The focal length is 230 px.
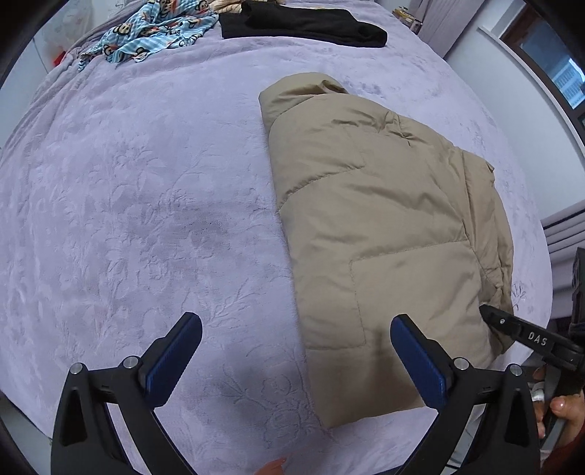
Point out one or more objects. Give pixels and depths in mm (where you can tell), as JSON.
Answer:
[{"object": "beige puffer jacket", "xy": [387, 233]}, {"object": "lilac bed cover", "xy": [146, 204], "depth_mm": 240}, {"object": "black garment", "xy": [299, 22]}, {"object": "blue monkey-print garment", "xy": [153, 29]}]

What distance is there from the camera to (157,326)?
20.7 centimetres

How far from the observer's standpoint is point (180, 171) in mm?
257

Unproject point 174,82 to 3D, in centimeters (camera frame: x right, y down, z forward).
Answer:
(-23.5, -32.7, 30.8)

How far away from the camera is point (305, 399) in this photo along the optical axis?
197mm

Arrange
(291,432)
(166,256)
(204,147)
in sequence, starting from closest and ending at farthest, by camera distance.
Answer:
(291,432) → (166,256) → (204,147)

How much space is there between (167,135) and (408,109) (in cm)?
44.4

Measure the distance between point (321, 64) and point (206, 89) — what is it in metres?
0.246

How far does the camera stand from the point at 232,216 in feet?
0.818

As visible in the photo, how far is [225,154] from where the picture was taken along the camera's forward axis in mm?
271

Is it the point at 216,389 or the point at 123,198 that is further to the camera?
the point at 123,198

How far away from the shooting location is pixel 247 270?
235 mm

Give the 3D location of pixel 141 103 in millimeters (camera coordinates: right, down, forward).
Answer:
(-286, -274, 286)

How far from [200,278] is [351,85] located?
17.09 inches

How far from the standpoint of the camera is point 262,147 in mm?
281

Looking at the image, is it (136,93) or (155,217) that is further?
(136,93)

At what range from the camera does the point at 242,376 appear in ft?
0.643

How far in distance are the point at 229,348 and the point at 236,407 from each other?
0.065 meters
